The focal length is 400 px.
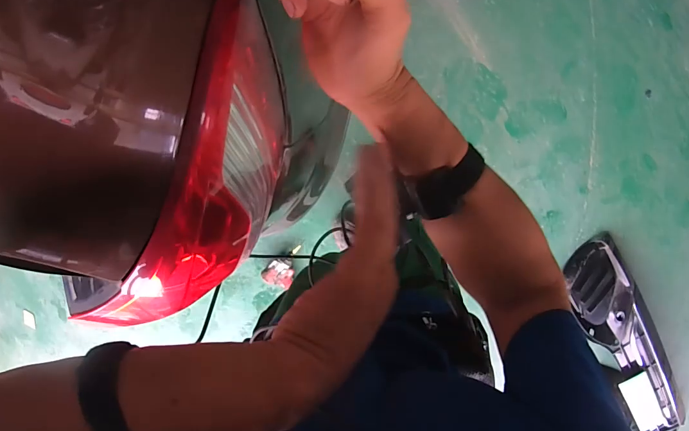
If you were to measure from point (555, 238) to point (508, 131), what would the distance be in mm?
417

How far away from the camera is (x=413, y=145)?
0.280 meters

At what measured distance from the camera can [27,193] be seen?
164mm

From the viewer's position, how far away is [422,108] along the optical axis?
0.877 ft

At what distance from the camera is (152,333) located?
1.463 metres

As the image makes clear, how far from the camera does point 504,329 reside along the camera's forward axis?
12.03 inches

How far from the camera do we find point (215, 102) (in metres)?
0.261

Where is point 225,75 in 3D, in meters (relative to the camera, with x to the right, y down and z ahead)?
(-0.083, -0.103, 0.264)

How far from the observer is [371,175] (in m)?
0.234

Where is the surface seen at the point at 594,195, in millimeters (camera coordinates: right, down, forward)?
(946, -84, 1265)

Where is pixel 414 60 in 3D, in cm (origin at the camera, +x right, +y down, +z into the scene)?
(24.5, -51.1, 123.2)

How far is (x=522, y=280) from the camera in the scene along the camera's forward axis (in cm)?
29.6

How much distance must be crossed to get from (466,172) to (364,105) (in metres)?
0.090

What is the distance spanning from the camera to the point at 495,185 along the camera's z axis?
11.43 inches
